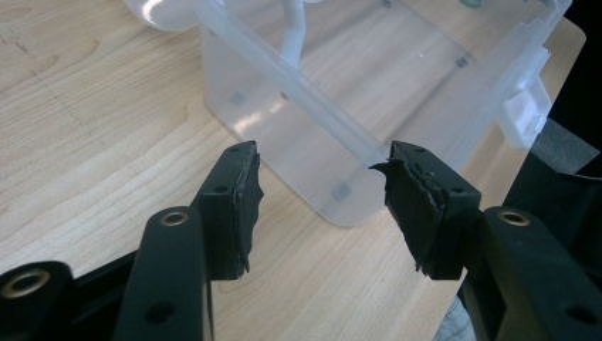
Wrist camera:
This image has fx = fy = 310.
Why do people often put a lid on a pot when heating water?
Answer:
A lid keeps heat in, so the water boils sooner.
what is distance of the point at [216, 304] to the camera
Answer:
193 mm.
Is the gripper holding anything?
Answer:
No, it doesn't seem to be holding anything, though one finger is at or very near the rim of the box.
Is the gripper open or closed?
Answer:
The gripper is open.
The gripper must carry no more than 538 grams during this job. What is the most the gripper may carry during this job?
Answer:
It may carry no more than 538 grams.
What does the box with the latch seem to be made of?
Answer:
Clear plastic
The box at [341, 206] is how far from the camera?
Answer:
232 mm.
